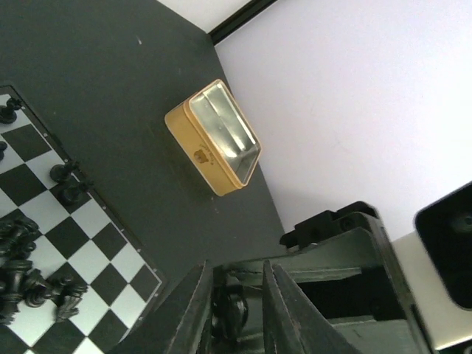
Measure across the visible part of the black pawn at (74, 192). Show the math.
Real span ≈ 3.7 cm
Edge pixels: (60, 200), (92, 184)
Span in the image = sqrt((92 - 60)^2 + (200 - 184)^2) = 36 px
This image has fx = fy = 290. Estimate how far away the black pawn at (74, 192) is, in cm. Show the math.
Depth = focal length * real span / span in the image = 290 * 3.7 / 36 = 29.8 cm
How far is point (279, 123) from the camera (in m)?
0.785
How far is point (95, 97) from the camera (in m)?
0.385
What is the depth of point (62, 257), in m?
0.263
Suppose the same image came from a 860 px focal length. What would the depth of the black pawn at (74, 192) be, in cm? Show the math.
Depth = focal length * real span / span in the image = 860 * 3.7 / 36 = 88.4 cm
